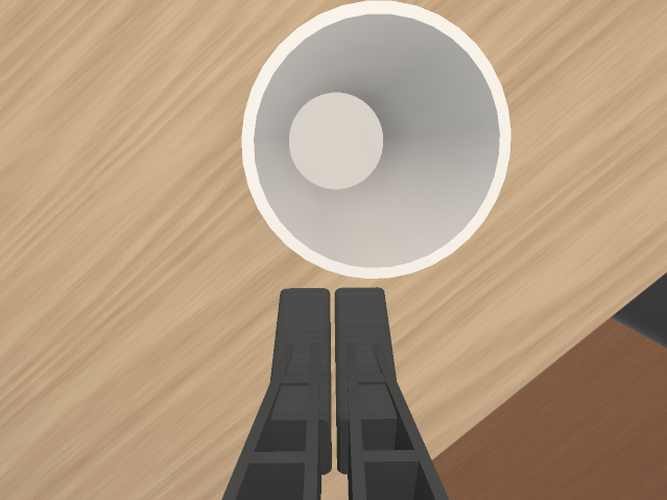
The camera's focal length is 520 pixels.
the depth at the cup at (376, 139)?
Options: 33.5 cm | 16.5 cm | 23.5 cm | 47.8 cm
23.5 cm

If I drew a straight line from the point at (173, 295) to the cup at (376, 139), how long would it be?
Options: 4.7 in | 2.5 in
4.7 in

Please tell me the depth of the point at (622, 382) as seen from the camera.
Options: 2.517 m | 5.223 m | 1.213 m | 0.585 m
1.213 m

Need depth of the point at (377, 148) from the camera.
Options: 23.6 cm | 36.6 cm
23.6 cm

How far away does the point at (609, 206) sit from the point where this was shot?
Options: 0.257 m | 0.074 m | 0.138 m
0.257 m

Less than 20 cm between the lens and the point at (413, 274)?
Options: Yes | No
No

